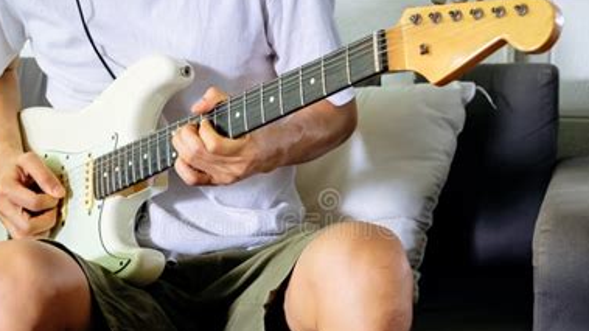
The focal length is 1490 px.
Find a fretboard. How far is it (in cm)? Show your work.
Pixel: (246, 112)
Edges: (94, 181), (386, 47)
Size in the image = sqrt((386 - 94)^2 + (181 - 47)^2) = 321 px
Physical size: about 46.2 cm
Depth = focal length * physical size / size in the image = 1490 * 46.2 / 321 = 214.4 cm
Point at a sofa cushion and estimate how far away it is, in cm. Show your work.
Pixel: (390, 162)
Edges: (325, 224), (459, 83)
Size in the image = sqrt((459 - 325)^2 + (224 - 83)^2) = 195 px
Physical size: about 34.5 cm
Depth = focal length * physical size / size in the image = 1490 * 34.5 / 195 = 263.6 cm
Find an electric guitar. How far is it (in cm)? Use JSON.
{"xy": [139, 149], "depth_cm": 228.1}
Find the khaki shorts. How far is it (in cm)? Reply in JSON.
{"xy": [188, 316], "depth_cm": 227.9}
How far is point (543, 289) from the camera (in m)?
2.085
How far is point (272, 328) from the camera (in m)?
2.123
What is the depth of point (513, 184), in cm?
274.0
